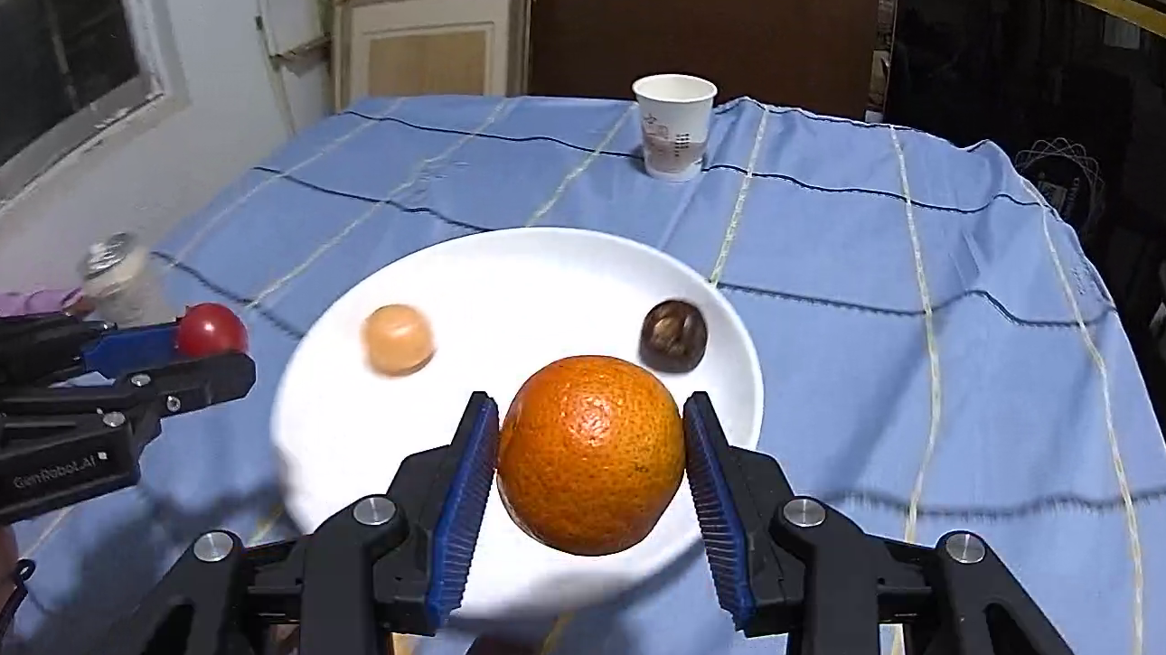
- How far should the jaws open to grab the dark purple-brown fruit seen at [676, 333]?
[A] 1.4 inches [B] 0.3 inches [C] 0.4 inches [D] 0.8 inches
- A
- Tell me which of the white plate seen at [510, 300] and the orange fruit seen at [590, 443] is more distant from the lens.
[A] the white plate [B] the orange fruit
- A
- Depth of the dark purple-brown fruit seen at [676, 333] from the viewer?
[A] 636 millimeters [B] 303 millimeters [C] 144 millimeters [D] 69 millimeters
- B
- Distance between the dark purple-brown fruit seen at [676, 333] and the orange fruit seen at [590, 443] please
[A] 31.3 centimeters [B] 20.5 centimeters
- B
